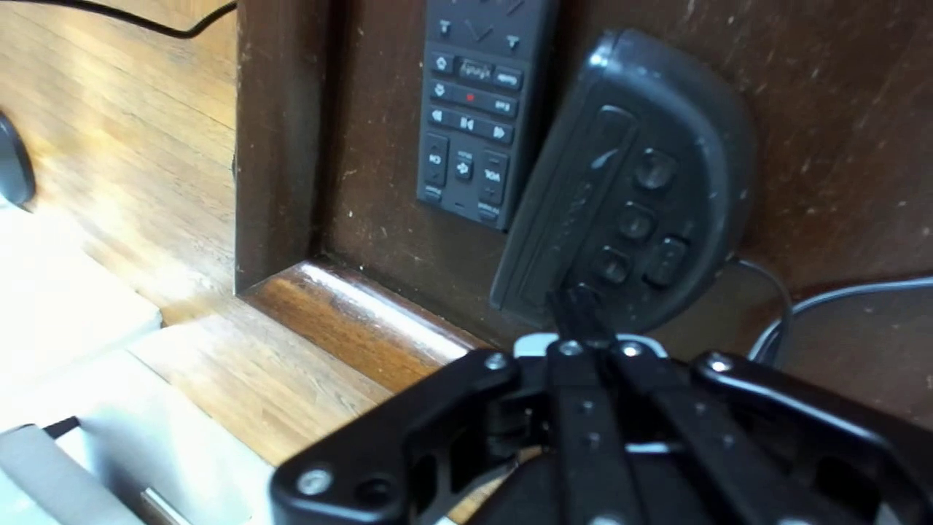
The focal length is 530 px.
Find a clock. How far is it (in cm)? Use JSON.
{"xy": [628, 192], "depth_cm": 15.2}
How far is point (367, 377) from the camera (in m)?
0.253
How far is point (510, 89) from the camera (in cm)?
17.8
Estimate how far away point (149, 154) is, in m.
0.367
